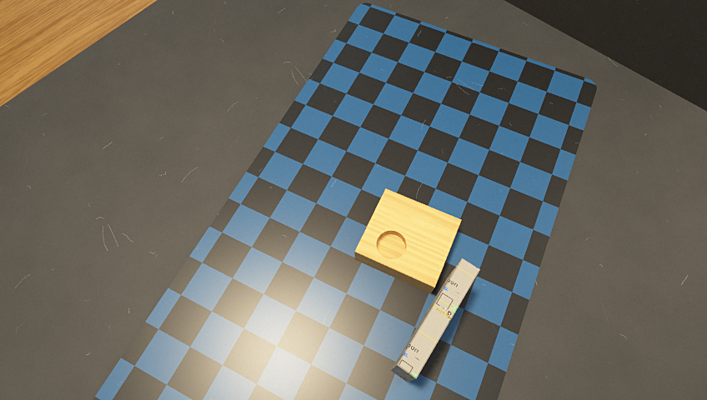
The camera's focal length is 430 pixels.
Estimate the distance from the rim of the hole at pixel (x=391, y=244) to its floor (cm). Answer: 1
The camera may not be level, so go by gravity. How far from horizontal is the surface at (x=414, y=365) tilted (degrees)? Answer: 0
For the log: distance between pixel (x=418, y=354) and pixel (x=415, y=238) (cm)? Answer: 10
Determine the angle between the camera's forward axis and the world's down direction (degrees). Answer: 25
